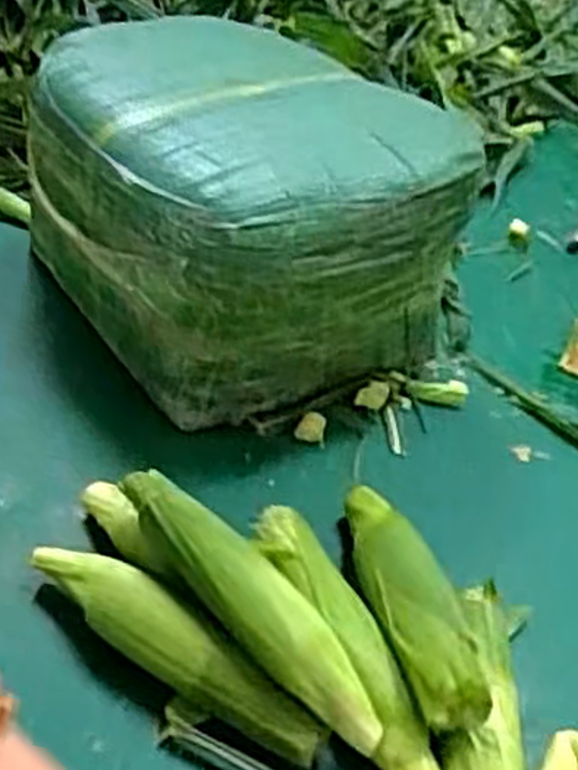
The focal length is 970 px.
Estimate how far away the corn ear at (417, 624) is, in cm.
72.4
